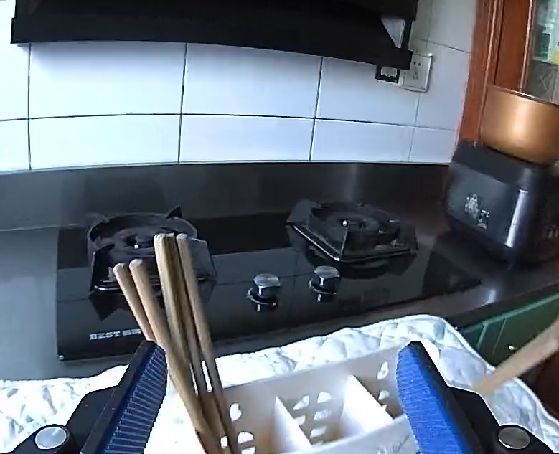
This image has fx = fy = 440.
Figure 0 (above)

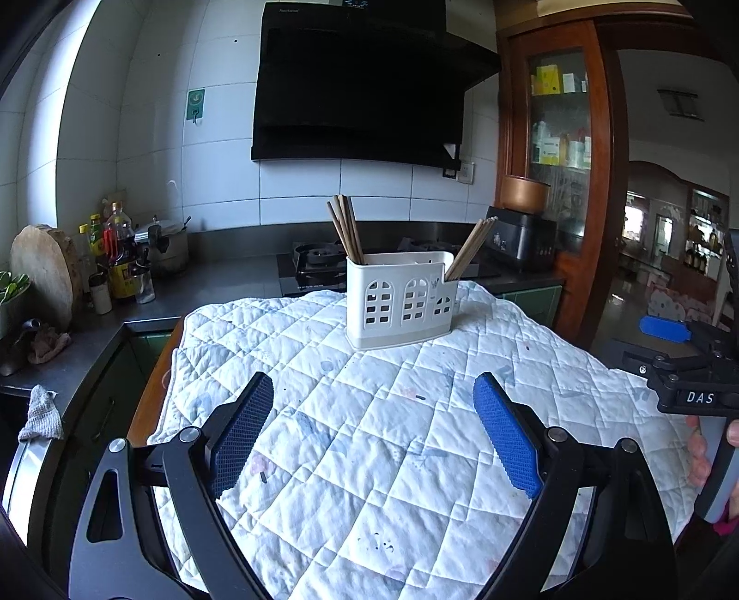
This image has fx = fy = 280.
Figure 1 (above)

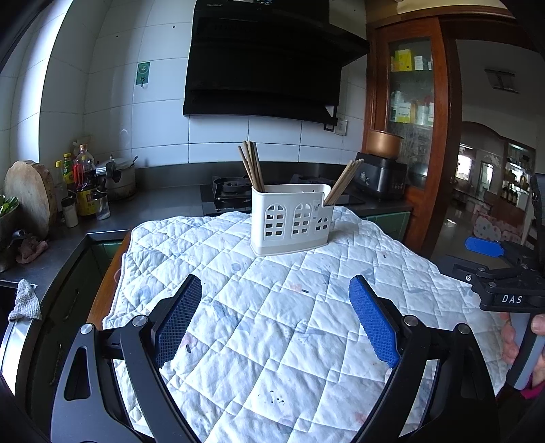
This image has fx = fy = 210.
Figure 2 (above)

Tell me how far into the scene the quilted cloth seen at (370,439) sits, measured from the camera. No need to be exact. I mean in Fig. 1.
I'd estimate 0.29 m.

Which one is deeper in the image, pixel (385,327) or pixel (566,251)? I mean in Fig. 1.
I'd go with pixel (566,251).

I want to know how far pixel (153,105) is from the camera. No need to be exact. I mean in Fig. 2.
0.85 m from the camera.

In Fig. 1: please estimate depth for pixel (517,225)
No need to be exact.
Around 1.00 m.

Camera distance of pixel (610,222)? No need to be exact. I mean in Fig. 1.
About 0.85 m.

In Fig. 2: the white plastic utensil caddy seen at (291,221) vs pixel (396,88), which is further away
Pixel (396,88) is deeper.

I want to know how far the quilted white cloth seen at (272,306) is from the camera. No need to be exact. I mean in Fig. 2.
It's about 0.32 m away.

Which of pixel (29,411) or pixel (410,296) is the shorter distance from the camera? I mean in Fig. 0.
Going with pixel (29,411).

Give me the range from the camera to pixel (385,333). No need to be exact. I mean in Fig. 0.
0.59 m, roughly.

